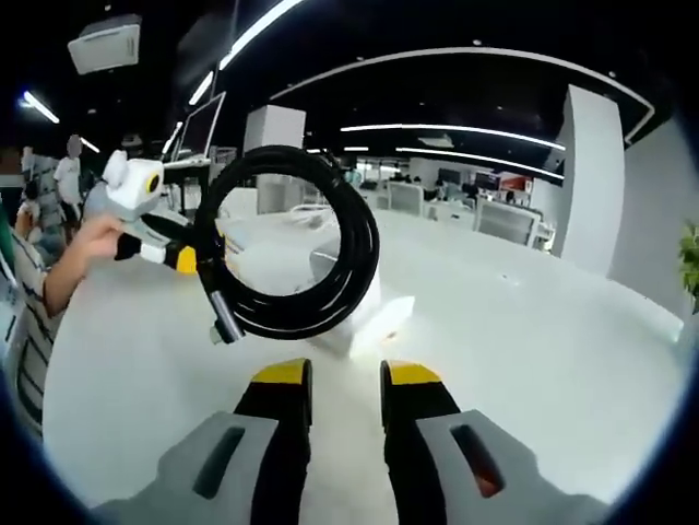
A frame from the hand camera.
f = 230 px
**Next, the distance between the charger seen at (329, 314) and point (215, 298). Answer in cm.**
5 centimeters

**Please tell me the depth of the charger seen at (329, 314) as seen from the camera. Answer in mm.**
105 millimeters

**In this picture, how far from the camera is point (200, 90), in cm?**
270 centimeters

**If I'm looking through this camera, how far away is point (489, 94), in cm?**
221 centimeters

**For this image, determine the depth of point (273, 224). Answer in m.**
0.58 meters

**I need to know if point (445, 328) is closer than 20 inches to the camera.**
Yes

